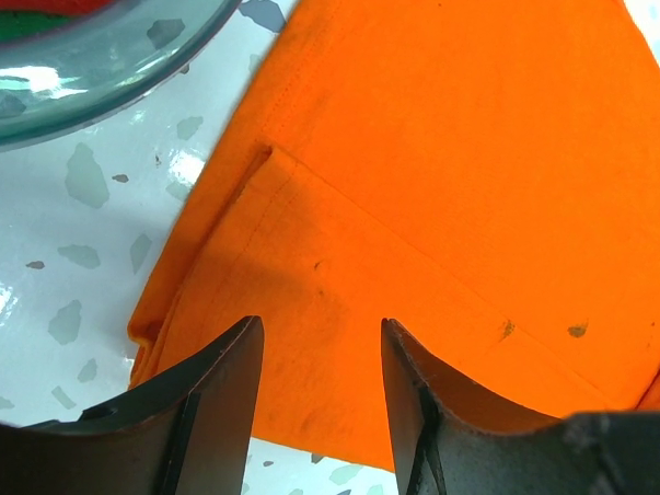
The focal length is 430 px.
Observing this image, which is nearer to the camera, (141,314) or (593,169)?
(141,314)

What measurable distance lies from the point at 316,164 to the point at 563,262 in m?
0.191

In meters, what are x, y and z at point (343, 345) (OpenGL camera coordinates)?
(0.007, -0.049, -0.213)

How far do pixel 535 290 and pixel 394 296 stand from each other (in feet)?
0.369

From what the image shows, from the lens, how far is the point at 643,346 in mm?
349

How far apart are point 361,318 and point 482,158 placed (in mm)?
110

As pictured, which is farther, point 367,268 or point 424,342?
point 424,342

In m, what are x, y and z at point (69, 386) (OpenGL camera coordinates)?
(-0.099, -0.053, -0.164)

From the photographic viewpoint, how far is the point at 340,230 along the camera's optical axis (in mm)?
201

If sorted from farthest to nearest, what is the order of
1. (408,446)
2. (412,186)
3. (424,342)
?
(424,342), (412,186), (408,446)

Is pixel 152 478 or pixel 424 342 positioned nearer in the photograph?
pixel 152 478

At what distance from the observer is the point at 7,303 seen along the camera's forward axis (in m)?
0.151

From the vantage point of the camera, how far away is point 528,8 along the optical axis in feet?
0.748

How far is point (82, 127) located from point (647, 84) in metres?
0.347

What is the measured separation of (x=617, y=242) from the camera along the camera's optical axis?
305 millimetres

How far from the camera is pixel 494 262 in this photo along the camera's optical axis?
0.250m

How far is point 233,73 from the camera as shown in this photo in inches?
6.71

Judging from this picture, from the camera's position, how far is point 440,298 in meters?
0.236

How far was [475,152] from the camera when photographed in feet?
0.752

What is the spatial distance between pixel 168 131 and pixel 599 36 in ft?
0.854

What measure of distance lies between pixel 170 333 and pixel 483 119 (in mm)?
188

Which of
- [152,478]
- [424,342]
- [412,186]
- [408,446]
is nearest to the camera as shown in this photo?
[152,478]

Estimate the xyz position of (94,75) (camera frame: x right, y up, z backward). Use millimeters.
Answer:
(-43, 32, -80)
